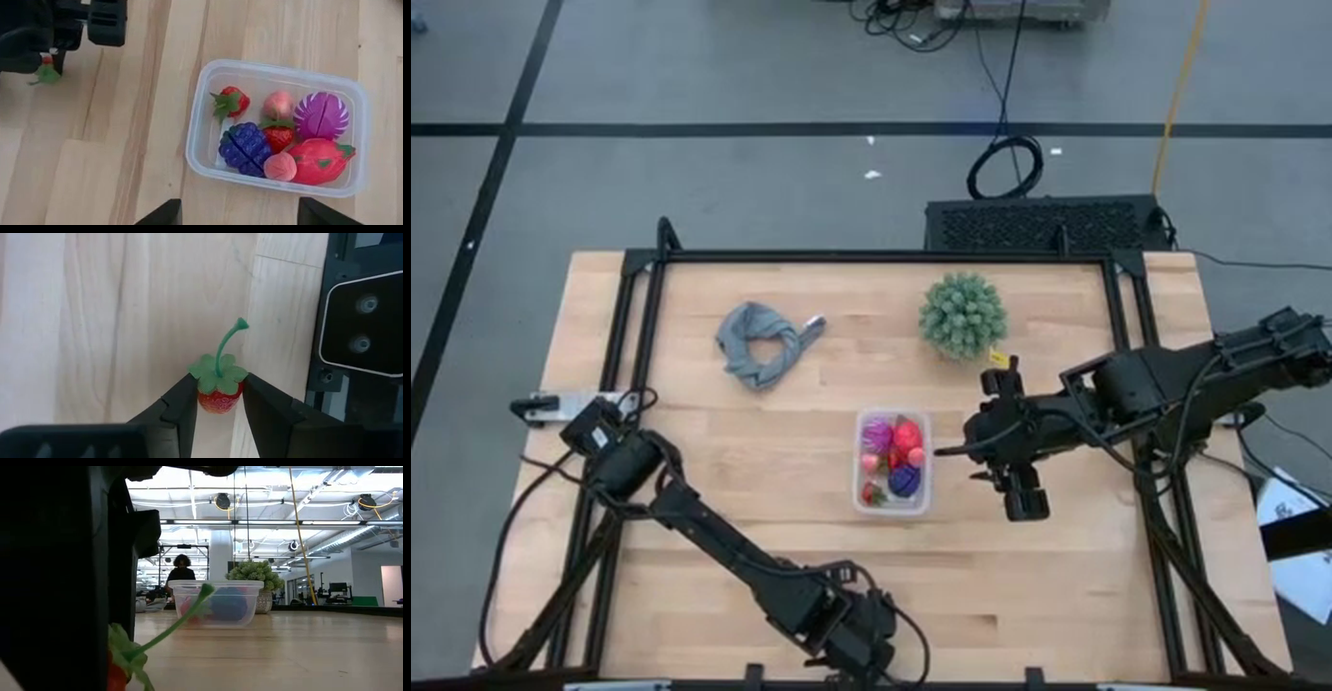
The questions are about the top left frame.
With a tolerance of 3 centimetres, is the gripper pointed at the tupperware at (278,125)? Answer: no
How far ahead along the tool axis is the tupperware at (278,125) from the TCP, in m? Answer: 0.23 metres
